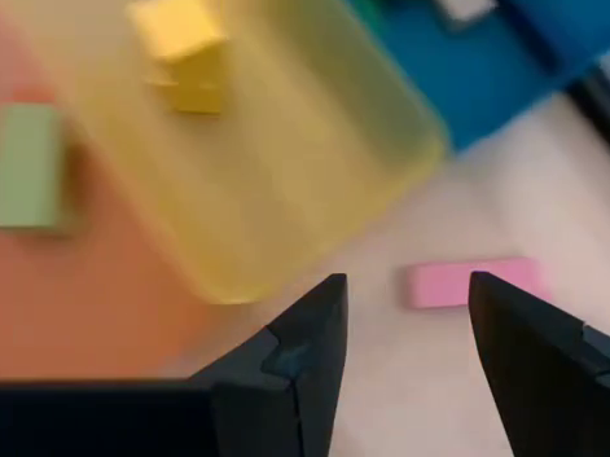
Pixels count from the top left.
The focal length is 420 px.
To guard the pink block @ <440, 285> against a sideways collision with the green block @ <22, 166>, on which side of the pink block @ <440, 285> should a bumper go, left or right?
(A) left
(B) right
A
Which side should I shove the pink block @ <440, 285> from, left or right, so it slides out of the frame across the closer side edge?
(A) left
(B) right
A
